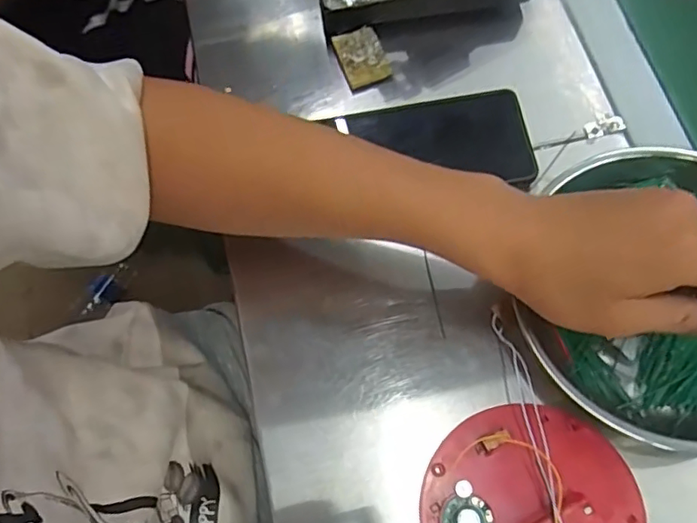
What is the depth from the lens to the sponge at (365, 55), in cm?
44.8
